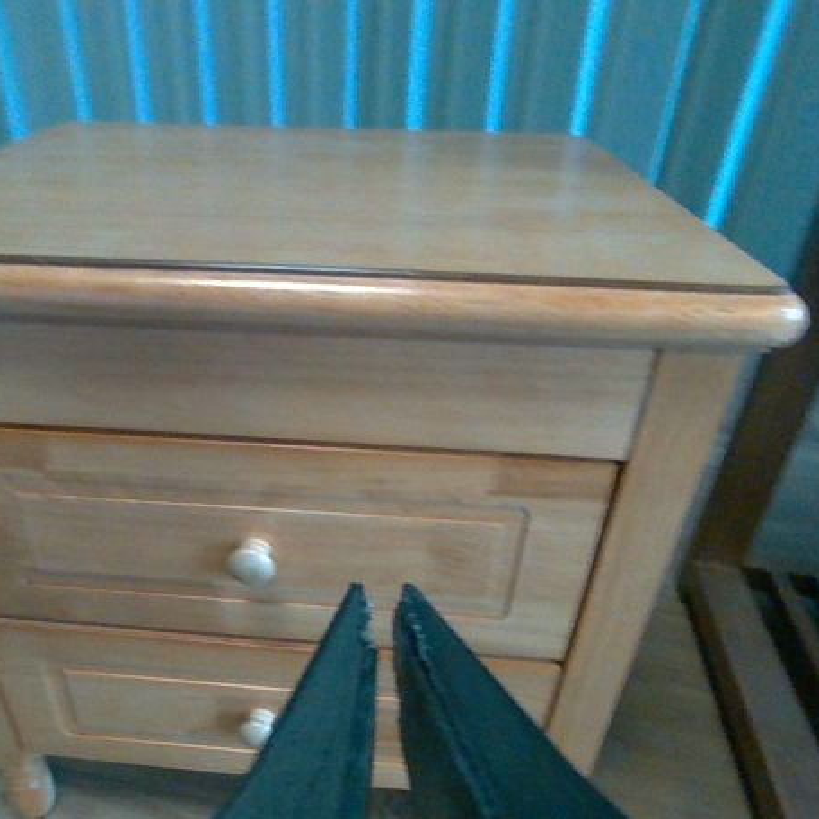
Prompt: Which is the smaller object in reality, the drawer at 74,525 or the round pale knob at 254,564?
Response: the round pale knob

Prompt: Horizontally in the image, is the drawer at 74,525 on the left or the right of the round pale knob at 254,564?
Response: left

